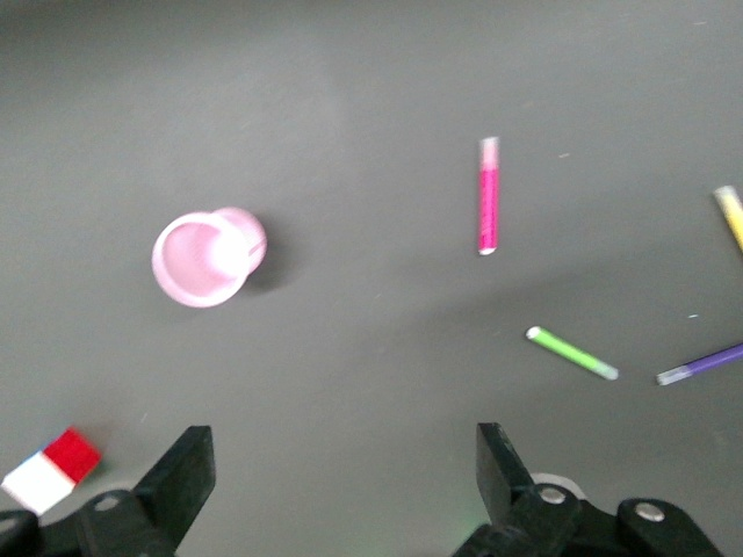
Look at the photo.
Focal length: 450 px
Between the red-and-white block at (x=52, y=470) and the pink cup at (x=210, y=259), the distance is 31.9 cm.
Measured across, the pink cup at (x=210, y=259) comes to 8.9 cm.
The z-distance from the camera to the pink marker at (x=488, y=195) is 52.5 cm.
